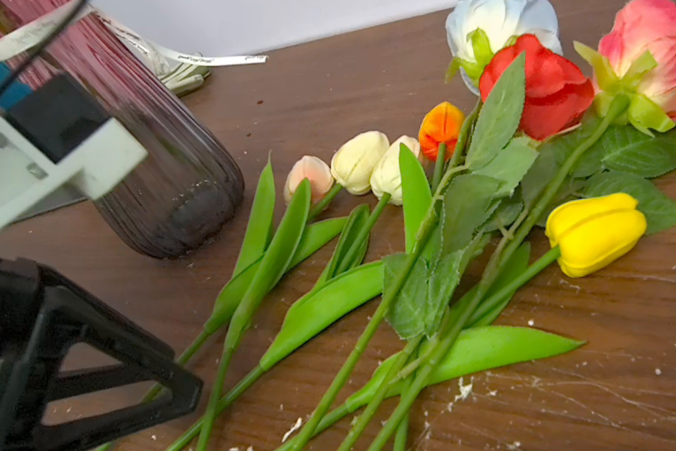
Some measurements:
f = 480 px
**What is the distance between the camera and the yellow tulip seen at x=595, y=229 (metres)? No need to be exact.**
0.23 m

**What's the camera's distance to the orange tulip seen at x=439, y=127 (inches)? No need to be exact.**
13 in

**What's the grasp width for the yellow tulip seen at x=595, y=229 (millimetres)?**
42 mm

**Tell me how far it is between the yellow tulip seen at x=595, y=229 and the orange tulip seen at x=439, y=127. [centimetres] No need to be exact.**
14 cm

